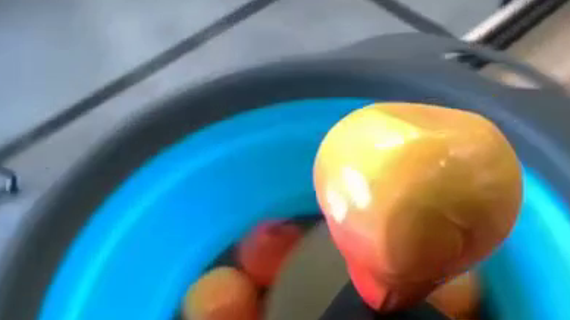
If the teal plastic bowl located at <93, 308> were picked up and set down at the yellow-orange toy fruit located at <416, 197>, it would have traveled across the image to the right.
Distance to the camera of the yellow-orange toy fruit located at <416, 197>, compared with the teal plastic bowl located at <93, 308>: closer.
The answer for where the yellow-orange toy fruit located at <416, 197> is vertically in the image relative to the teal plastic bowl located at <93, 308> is up.
